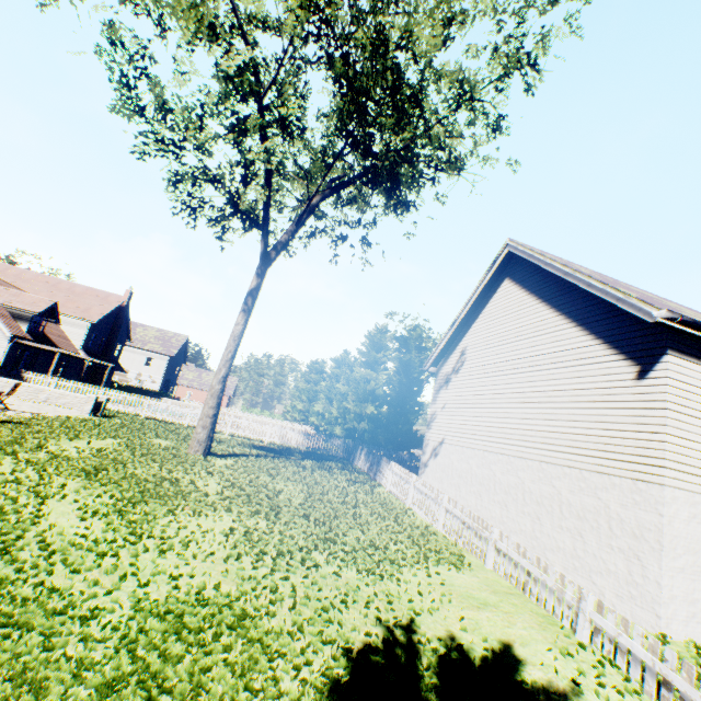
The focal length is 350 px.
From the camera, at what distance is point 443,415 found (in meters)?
15.5

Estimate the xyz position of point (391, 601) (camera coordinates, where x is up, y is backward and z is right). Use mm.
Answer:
(-3939, -5492, 644)

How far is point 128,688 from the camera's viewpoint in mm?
3164

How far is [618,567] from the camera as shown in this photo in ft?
23.6

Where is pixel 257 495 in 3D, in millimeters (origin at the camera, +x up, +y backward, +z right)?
(-3882, -9375, -2476)

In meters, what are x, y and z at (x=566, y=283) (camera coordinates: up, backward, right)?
(2.04, -10.61, 6.55)

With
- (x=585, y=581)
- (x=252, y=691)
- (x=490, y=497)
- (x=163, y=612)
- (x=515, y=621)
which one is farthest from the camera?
(x=490, y=497)

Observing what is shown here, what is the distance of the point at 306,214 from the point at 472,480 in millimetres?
13316

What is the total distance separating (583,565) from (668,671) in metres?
4.04

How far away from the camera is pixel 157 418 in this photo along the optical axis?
2330cm

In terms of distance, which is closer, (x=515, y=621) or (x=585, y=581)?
(x=515, y=621)

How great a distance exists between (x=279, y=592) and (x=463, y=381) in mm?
11335

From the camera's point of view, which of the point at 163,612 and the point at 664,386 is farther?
the point at 664,386

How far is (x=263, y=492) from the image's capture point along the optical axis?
991 centimetres

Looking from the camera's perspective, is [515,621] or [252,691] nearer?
[252,691]

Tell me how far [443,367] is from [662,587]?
10.9m

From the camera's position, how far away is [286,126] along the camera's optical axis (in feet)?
55.4

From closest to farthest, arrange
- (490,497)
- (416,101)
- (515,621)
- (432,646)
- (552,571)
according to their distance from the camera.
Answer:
(432,646), (515,621), (552,571), (490,497), (416,101)

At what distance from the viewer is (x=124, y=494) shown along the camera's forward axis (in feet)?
23.8

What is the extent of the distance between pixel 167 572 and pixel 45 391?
19.4 m

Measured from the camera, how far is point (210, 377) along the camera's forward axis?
76.9 metres

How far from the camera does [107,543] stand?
5273mm

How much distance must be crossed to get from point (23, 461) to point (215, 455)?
716 cm
